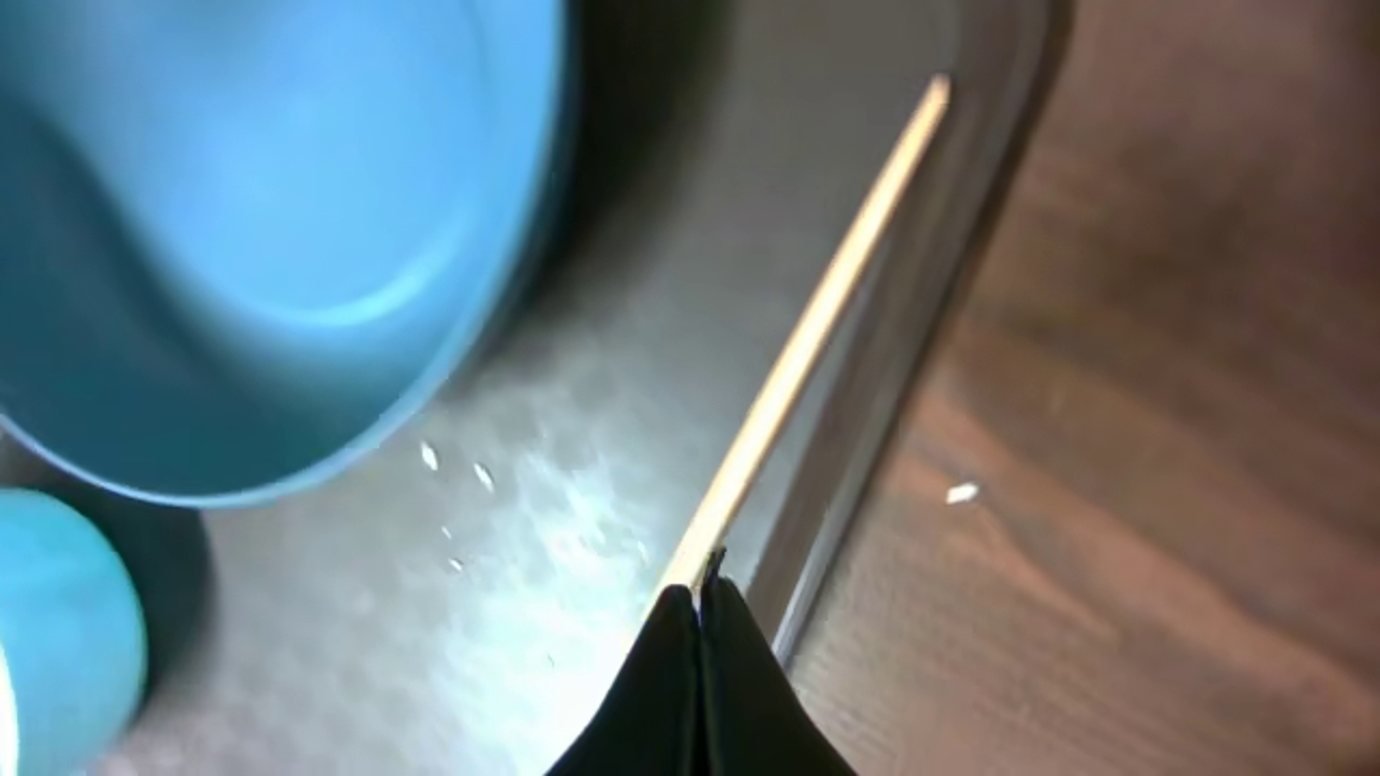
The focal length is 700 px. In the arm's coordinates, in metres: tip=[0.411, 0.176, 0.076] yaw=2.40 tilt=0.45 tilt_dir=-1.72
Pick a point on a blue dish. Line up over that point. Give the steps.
Blue dish: at (281, 158)
Spot straight below the gripper: (770, 506)
Error right in the picture ~ -0.142 m
Error up in the picture ~ 0.093 m
Picture right, in the arm's axes = (cos(yaw), sin(yaw)) = (cos(2.40), sin(2.40)) = (-0.737, 0.675)
Picture up, in the arm's axes = (-sin(yaw), cos(yaw)) = (-0.675, -0.737)
Move = error right * picture right + error up * picture up = -0.142 * (-0.737, 0.675) + 0.093 * (-0.675, -0.737) = (0.042, -0.164) m
Goal = tip + move = (0.411, 0.176) + (0.042, -0.164) = (0.453, 0.012) m
Distance to move = sqrt(0.042**2 + (-0.164)**2) = 0.169 m
Lined up already (within 0.02 m)? 0.169 >= 0.02, so no
